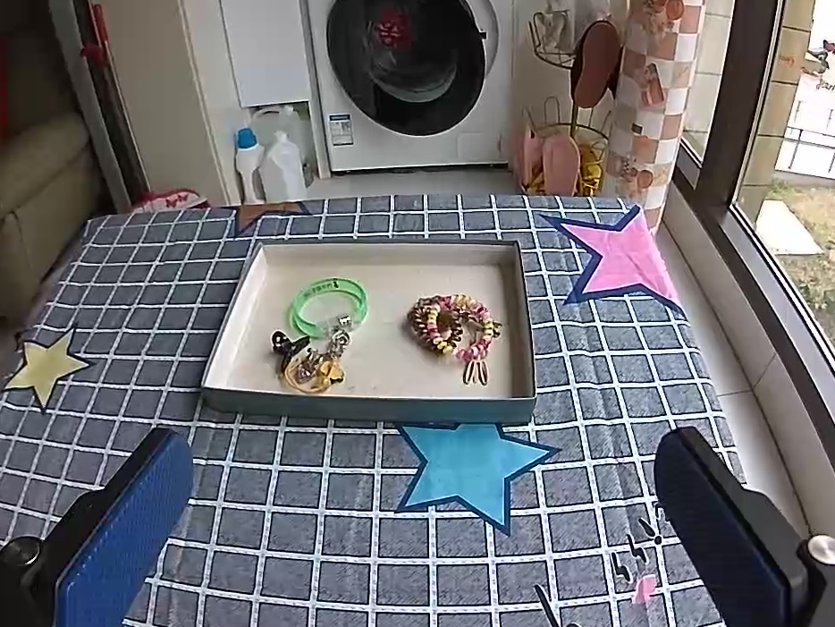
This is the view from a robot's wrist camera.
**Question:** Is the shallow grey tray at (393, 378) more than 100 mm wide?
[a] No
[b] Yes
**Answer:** [b] Yes

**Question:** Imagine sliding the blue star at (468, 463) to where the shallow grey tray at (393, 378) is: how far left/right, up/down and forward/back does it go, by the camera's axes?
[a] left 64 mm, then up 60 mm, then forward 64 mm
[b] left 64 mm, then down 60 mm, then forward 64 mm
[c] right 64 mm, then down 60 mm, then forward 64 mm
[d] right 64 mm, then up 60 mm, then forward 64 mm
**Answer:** [a] left 64 mm, then up 60 mm, then forward 64 mm

